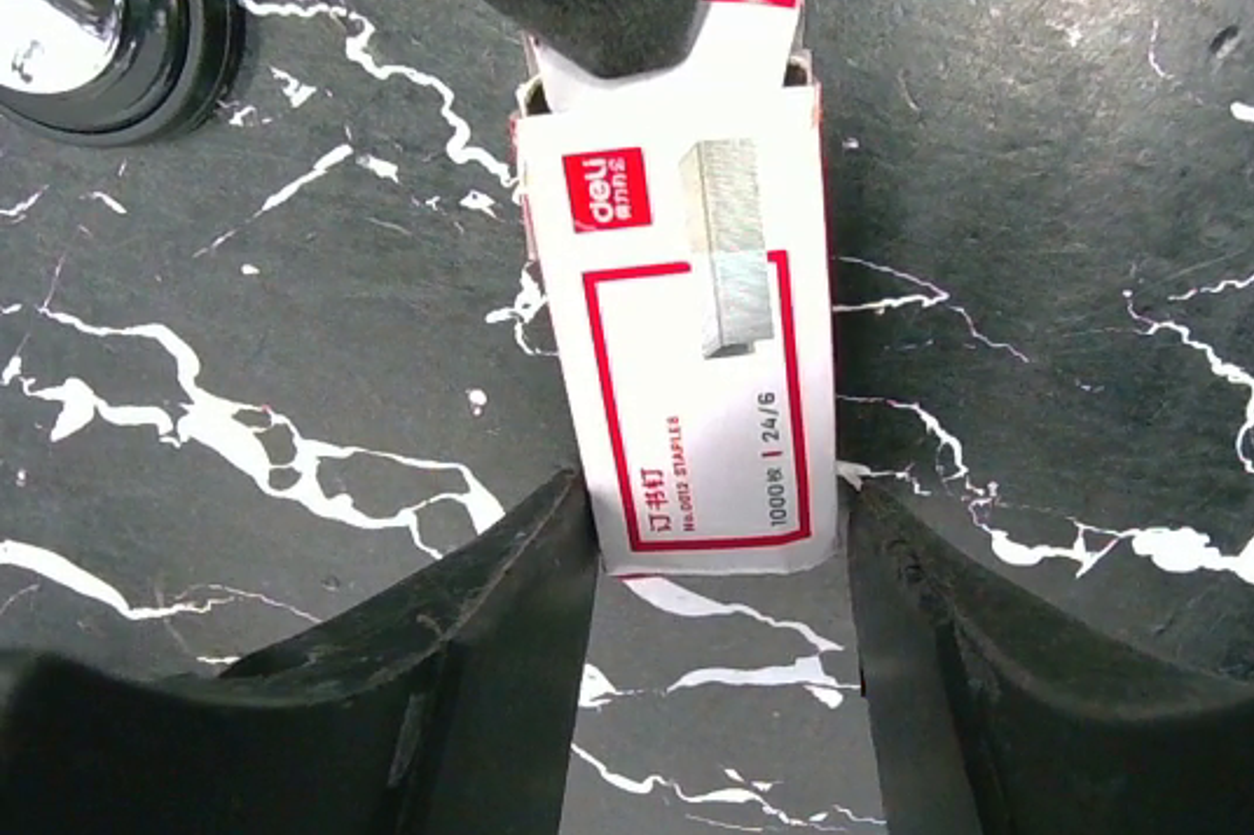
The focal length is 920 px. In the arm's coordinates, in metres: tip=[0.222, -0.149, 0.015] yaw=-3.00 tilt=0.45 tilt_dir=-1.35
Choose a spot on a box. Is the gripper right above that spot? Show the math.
Box: pixel (672, 195)
Spot straight below the gripper: (720, 503)
Gap right in the picture: about -0.004 m
Gap up in the picture: about 0.054 m
Picture right, in the arm's axes = (cos(yaw), sin(yaw)) = (cos(-3.00), sin(-3.00)) = (-0.990, -0.141)
Picture up, in the arm's axes = (-sin(yaw), cos(yaw)) = (0.141, -0.990)
Move = gap right * picture right + gap up * picture up = -0.004 * (-0.990, -0.141) + 0.054 * (0.141, -0.990) = (0.012, -0.053) m
Goal = tip + move = (0.222, -0.149) + (0.012, -0.053) = (0.234, -0.202) m
Distance to move = sqrt(0.012^2 + (-0.053)^2) = 0.054 m
Lined up (within 0.02 m)? 0.054 >= 0.02, so no
